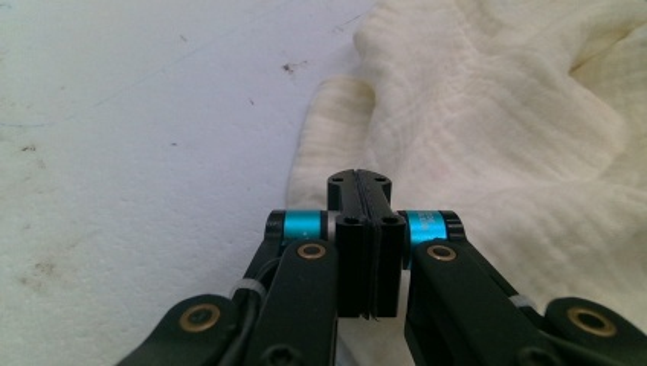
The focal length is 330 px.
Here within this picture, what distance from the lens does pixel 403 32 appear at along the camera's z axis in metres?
0.177

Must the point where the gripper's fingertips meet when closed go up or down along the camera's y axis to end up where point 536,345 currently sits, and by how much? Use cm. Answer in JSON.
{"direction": "down", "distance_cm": 1.7}

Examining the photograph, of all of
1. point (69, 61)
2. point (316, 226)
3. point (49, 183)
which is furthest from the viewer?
point (69, 61)

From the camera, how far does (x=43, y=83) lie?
151 millimetres

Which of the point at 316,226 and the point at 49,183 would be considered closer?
the point at 316,226

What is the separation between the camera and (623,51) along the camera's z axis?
18.2 centimetres

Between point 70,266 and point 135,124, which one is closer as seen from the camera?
point 70,266

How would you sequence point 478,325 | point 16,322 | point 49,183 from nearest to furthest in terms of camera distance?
point 478,325
point 16,322
point 49,183

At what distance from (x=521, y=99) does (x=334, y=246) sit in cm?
13.8

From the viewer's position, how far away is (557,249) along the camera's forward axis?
0.112 m

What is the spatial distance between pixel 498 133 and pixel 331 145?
0.258 feet

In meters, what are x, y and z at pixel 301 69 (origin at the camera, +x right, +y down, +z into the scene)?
(-0.011, -0.057, 0.165)

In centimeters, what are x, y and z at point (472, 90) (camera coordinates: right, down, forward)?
(7.4, -4.6, 16.4)

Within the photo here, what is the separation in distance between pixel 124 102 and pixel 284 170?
82mm

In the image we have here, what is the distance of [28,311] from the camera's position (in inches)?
4.22

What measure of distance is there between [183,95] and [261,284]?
0.376 ft

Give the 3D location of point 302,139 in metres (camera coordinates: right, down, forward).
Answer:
(-0.009, -0.018, 0.140)

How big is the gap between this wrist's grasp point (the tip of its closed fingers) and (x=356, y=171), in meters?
0.011

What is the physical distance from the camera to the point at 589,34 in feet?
0.602

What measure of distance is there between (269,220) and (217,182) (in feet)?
0.178

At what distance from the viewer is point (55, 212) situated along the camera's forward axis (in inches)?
4.85

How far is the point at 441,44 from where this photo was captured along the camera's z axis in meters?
0.179

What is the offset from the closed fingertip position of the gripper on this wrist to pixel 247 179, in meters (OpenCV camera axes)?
(-0.040, -0.009, 0.021)

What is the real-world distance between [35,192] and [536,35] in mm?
253

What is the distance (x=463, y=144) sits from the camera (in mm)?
145

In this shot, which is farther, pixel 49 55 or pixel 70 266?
pixel 49 55

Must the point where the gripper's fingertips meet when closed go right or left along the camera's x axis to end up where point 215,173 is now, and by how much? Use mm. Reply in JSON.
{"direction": "left", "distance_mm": 54}
